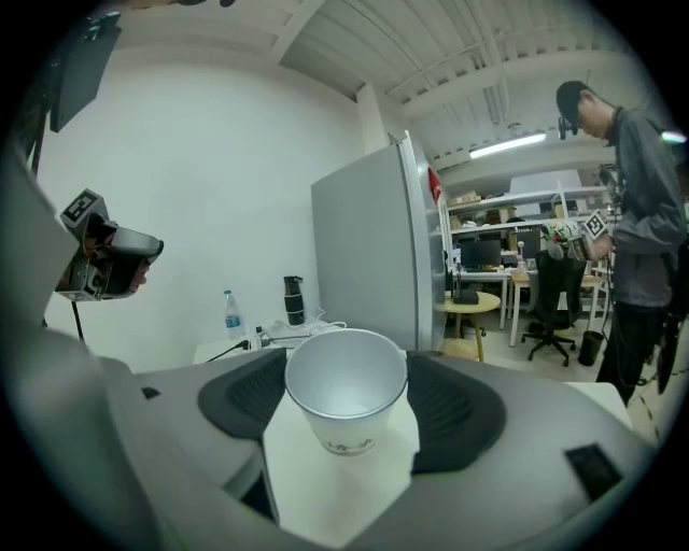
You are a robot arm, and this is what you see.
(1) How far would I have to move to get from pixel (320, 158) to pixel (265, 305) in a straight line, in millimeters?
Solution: Estimated: 1000 millimeters.
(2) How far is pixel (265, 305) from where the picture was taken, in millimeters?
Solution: 762 millimeters or so.
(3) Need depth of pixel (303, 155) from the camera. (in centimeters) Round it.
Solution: Roughly 90 centimeters.
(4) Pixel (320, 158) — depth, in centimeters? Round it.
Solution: Estimated at 98 centimeters.
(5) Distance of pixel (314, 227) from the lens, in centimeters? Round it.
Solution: It's about 83 centimeters away.
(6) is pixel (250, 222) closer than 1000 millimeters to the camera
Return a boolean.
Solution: true
